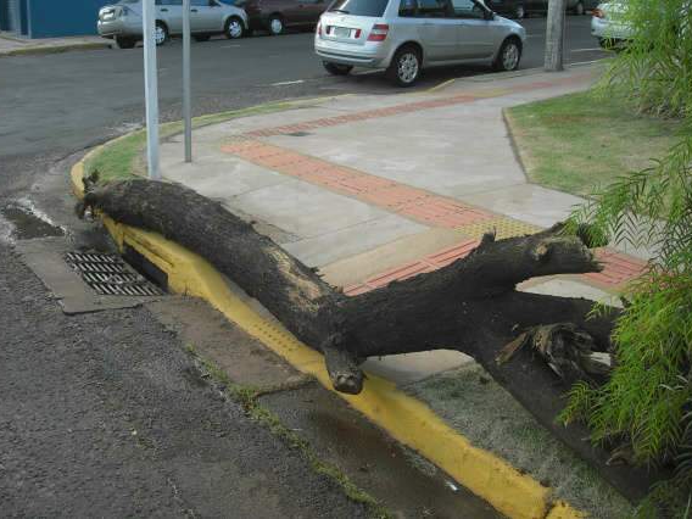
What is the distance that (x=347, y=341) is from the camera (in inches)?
206

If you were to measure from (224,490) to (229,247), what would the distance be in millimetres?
2472

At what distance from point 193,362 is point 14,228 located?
11.6ft

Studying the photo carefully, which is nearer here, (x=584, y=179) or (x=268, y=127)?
(x=584, y=179)

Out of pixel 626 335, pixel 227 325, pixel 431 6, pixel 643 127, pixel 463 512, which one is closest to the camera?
pixel 626 335

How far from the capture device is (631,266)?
23.0ft

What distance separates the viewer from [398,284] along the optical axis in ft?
17.1

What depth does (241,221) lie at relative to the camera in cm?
709

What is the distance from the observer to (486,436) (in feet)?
15.6

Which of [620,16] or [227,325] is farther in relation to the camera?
[227,325]

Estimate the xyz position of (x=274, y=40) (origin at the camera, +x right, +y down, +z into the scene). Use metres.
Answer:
(-1.92, -5.88, 25.88)

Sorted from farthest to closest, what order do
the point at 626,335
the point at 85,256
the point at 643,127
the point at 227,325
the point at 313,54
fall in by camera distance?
the point at 313,54 > the point at 643,127 > the point at 85,256 > the point at 227,325 > the point at 626,335

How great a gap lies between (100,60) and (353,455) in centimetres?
1854

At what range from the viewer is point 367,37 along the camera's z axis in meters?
16.5

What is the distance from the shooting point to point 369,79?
18.0 m

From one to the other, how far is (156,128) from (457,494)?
19.2 feet

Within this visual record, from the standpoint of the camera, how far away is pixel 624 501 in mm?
4147

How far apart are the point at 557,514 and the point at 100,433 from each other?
2.36 m

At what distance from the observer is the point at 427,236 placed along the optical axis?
7.65 metres

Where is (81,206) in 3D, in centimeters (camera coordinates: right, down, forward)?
(-227, -45, 828)

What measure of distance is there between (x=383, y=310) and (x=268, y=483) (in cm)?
111

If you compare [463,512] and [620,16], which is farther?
[463,512]

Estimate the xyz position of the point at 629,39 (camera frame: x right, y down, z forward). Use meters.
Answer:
(1.03, -0.80, 3.49)
